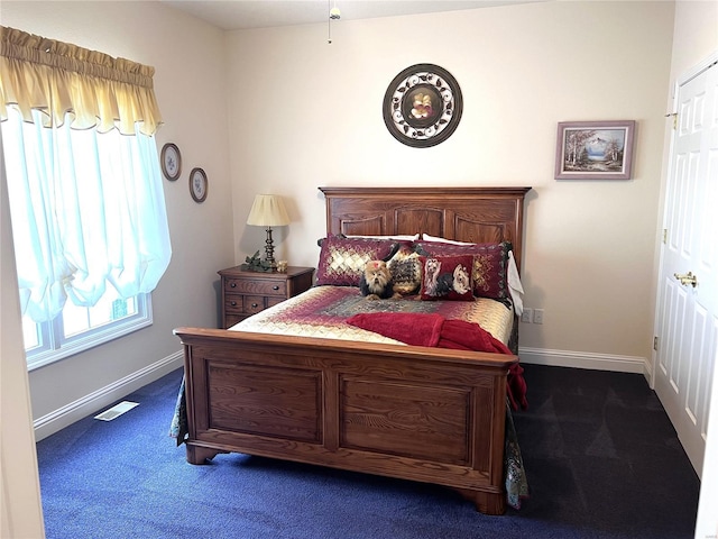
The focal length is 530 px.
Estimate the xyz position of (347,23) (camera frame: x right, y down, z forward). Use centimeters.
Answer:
(-9, -192, 412)

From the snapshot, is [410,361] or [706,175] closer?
[410,361]

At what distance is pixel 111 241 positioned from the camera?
3219 mm

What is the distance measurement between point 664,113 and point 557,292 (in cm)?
141

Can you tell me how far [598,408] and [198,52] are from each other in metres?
3.83

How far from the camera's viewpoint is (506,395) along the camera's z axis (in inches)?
88.7

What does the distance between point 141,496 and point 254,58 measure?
3431mm

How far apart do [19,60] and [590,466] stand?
3.46m

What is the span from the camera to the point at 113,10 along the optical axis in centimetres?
327

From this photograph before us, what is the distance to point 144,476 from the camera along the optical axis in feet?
8.43

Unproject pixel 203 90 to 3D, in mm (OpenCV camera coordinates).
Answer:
(-1230, -1417, 4195)

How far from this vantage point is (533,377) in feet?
12.5

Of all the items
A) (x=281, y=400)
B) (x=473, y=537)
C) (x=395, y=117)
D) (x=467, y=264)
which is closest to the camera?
(x=473, y=537)

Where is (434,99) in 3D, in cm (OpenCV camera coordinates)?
(58, -129, 402)

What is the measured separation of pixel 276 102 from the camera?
4422 mm

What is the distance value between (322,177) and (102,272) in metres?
1.93

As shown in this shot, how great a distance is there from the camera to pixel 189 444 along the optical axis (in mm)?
2658

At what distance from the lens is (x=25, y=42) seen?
2.60 meters

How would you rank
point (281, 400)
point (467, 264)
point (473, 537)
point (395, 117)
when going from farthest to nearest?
point (395, 117) → point (467, 264) → point (281, 400) → point (473, 537)

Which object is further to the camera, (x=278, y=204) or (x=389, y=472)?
(x=278, y=204)

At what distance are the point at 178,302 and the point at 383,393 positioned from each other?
227 cm

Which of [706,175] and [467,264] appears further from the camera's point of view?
[467,264]

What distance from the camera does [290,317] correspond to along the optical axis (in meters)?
2.98
